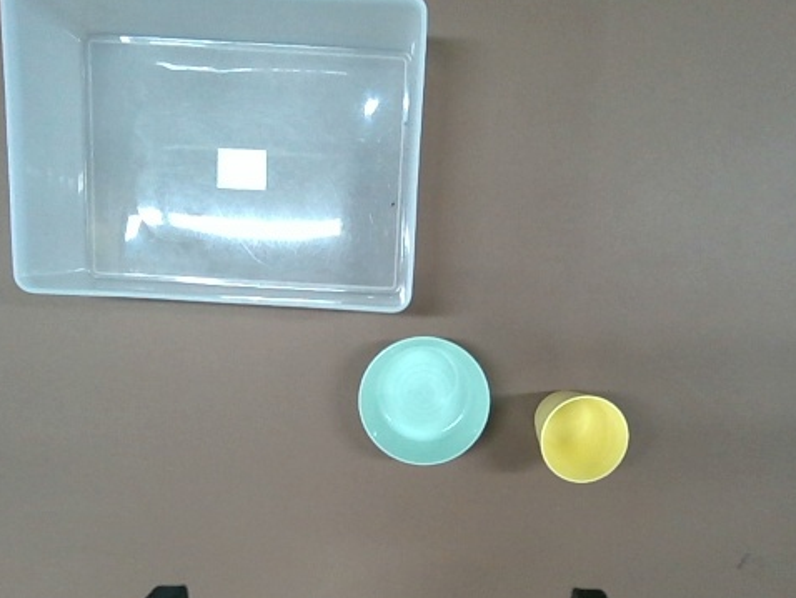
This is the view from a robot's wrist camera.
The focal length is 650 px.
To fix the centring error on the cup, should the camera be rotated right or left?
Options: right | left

right

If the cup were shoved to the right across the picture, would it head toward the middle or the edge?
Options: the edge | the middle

the edge

